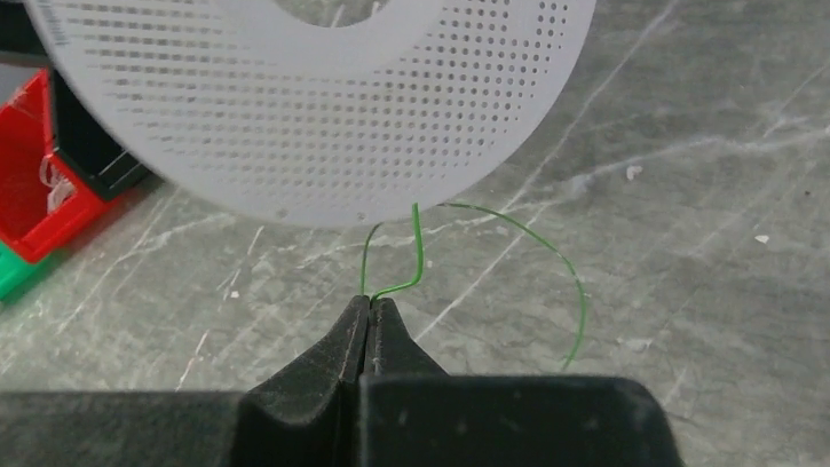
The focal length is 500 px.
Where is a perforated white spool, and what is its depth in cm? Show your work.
Location: (311, 148)
Endpoints: (83, 100), (554, 100)
Size in pixels = 554 − 83 = 471 px
Real size ≈ 16.6 cm
Distance = focal length × real size ÷ size in pixels = 500 × 16.6 ÷ 471 = 17.6 cm
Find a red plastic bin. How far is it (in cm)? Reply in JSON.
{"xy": [32, 230], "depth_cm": 51.4}
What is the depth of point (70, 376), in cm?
49.1
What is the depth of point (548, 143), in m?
0.333
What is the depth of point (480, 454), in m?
0.031
